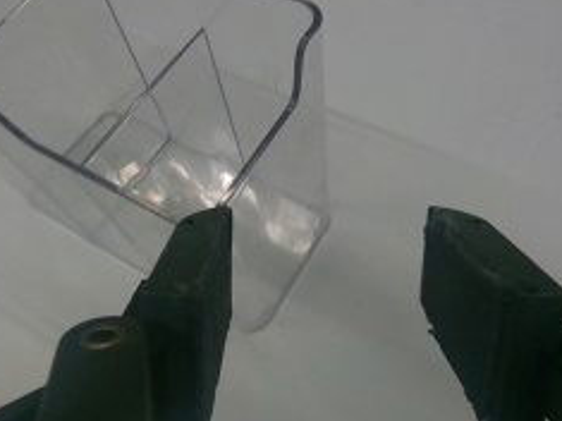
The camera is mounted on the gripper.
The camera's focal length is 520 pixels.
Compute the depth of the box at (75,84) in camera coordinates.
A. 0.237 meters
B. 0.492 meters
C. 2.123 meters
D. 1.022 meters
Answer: A
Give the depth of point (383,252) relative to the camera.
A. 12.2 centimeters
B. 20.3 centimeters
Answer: B
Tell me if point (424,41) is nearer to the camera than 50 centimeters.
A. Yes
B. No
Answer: A
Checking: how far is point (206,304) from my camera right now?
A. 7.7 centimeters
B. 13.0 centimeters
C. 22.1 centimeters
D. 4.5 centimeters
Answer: A
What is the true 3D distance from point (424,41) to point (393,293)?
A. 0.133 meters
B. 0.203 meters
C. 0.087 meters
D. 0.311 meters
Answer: A
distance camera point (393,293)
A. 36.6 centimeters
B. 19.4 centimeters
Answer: B
